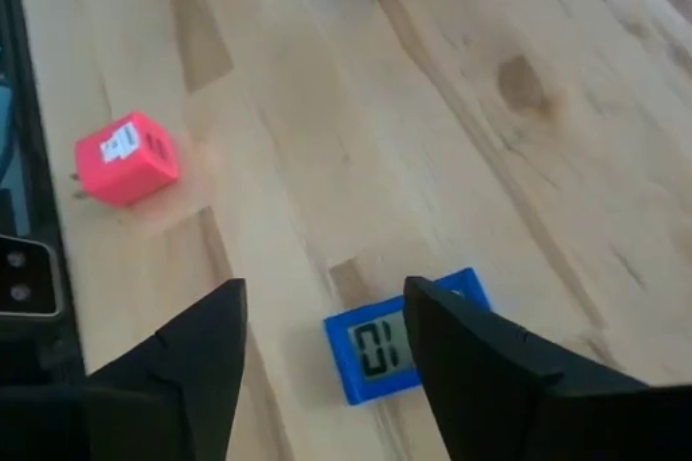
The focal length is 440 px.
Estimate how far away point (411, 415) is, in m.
0.173
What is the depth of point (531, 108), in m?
0.187
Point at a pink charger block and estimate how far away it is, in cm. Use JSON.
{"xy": [126, 164], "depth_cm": 21.2}
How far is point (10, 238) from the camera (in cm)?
22.0
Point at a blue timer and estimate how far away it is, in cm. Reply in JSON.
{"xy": [366, 331], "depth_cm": 17.3}
